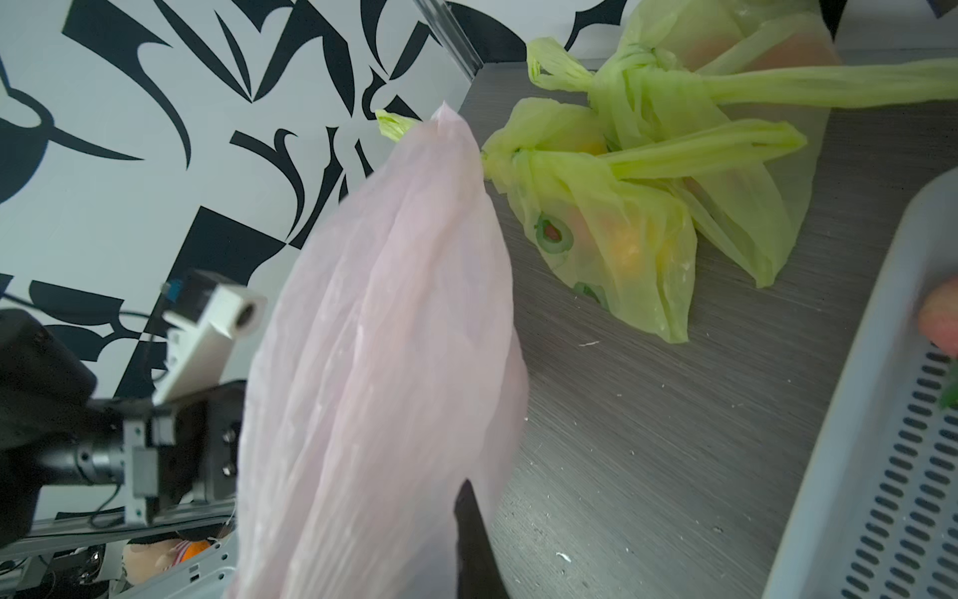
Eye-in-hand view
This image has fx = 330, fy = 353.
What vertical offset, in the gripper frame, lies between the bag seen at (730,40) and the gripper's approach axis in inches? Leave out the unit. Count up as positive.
+5.7

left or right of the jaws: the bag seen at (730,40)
right

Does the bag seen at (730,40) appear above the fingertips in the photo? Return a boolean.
True

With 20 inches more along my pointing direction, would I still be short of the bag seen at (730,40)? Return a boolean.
False

